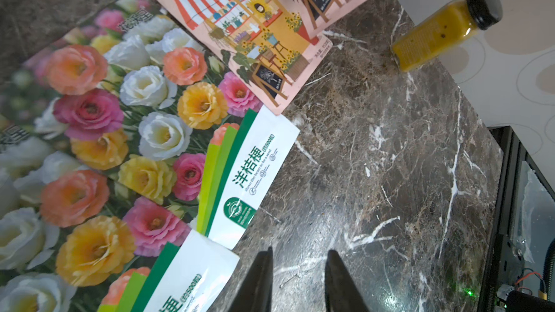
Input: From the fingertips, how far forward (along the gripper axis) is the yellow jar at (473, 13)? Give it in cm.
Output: 18.4 cm.
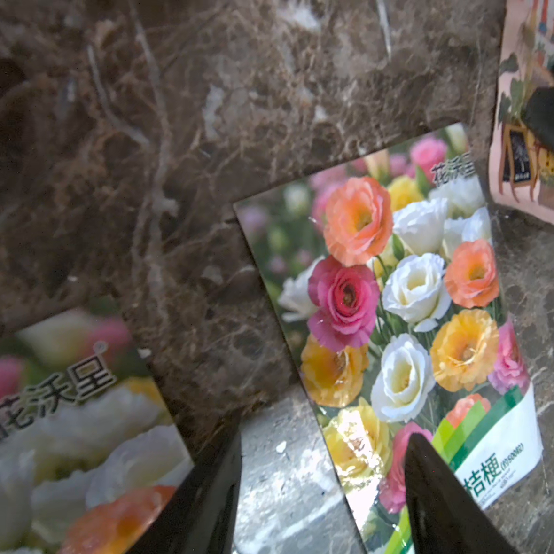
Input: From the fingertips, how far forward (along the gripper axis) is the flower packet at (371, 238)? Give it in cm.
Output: 5.4 cm.
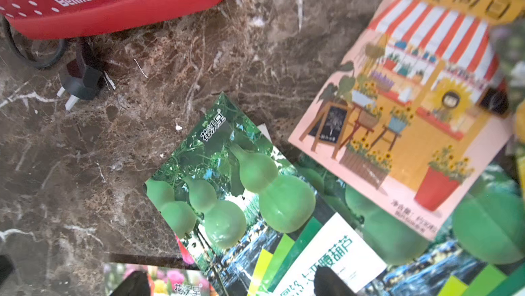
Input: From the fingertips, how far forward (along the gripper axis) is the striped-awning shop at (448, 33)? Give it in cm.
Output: 11.1 cm.
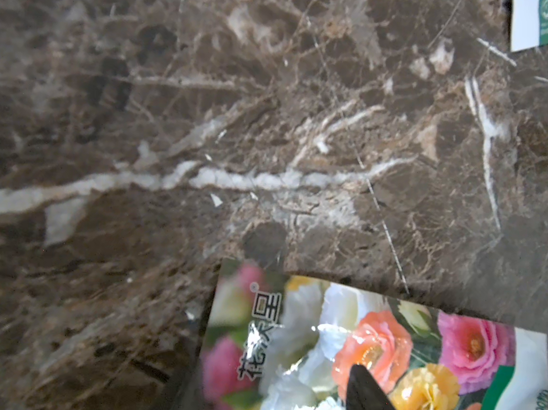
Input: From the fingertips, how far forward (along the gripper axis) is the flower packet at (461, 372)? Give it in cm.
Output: 2.3 cm.
